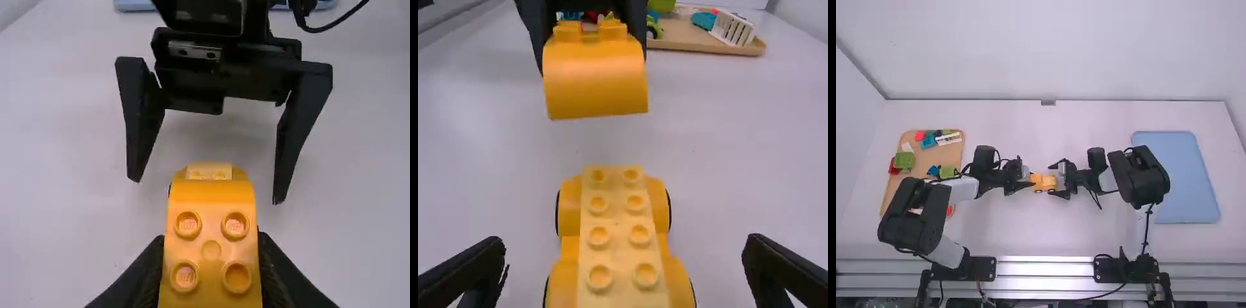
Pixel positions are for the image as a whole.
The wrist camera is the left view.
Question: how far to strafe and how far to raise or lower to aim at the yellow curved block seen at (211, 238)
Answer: Move 0.0 centimeters to the left and 0.8 centimeters up.

